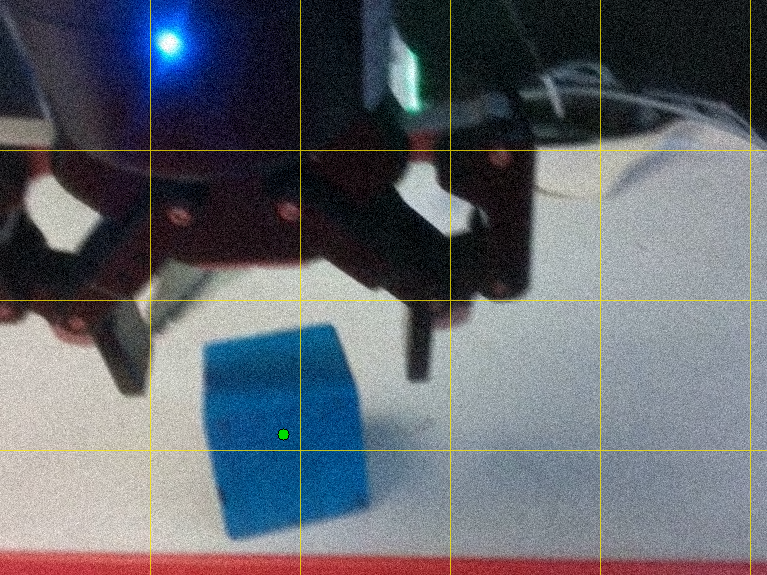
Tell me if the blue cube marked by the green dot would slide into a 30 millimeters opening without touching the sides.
no
